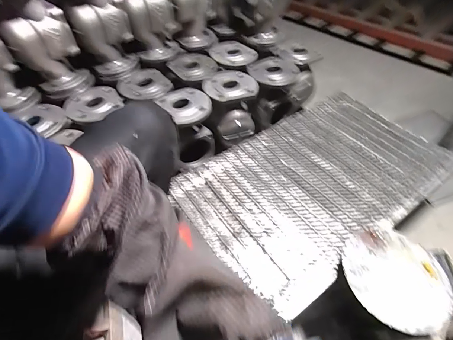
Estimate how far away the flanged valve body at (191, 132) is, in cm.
80.4
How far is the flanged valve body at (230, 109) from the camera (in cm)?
84.3
